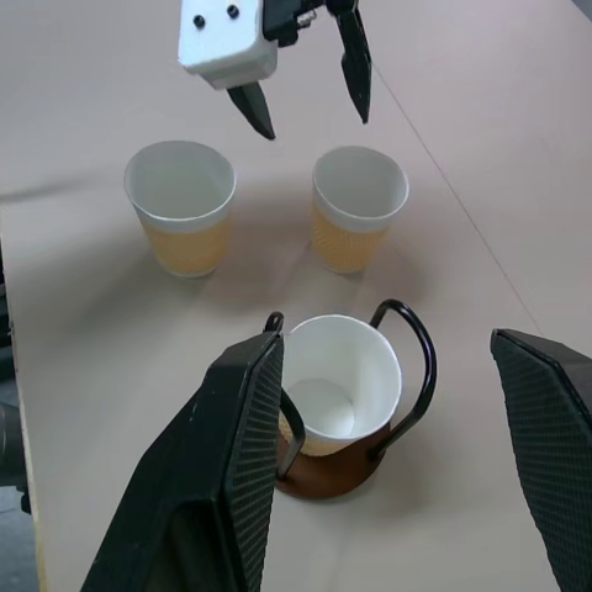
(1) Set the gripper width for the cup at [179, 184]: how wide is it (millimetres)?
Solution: 63 mm
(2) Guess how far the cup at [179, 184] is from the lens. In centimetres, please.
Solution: 34.9 cm
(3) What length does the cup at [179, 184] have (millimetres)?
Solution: 95 mm
